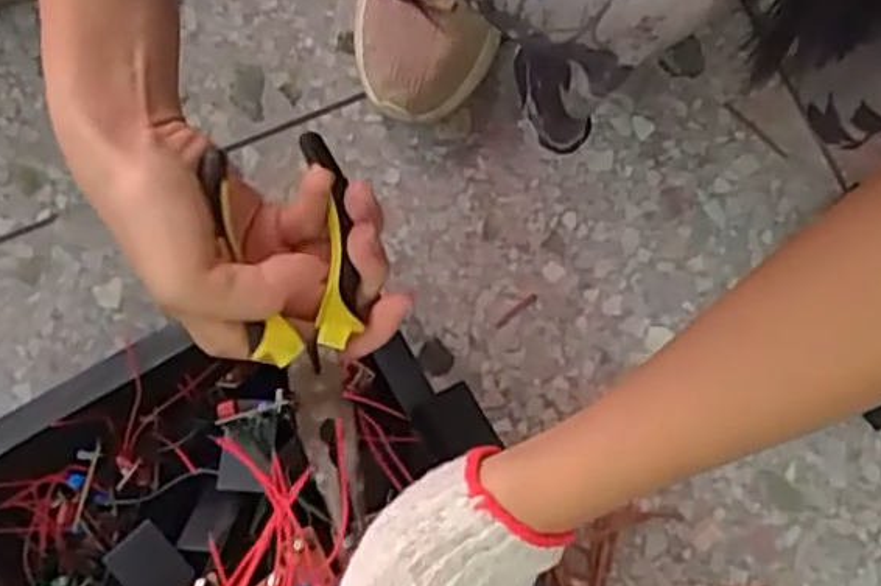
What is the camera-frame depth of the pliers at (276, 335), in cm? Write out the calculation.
Edges: (227, 155), (346, 548)
True size parallel to the image plane: about 16.5 cm
Size in pixels = sqrt((346 - 227)^2 + (548 - 155)^2) = 411 px
Focal length: about 890 px
Distance from the camera = focal length * true size / size in pixels = 890 * 16.5 / 411 = 35.7 cm
